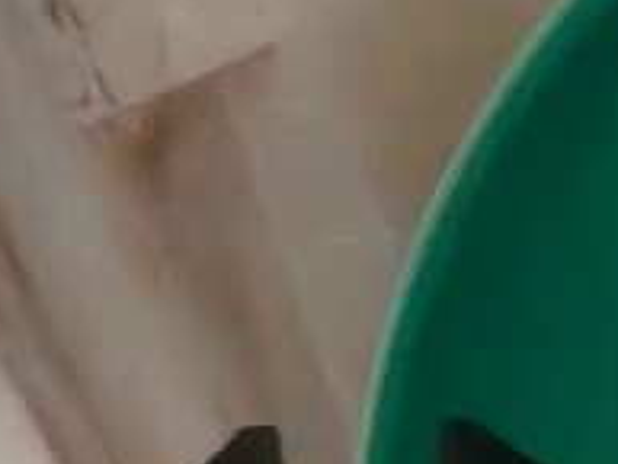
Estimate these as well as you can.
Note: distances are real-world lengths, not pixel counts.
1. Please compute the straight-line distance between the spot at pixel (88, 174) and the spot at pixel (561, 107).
about 3.3 inches
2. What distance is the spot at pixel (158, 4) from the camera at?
about 7.1 inches
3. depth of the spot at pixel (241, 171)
about 7.3 inches
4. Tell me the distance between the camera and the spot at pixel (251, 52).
about 7.1 inches
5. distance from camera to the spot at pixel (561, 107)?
about 6.1 inches
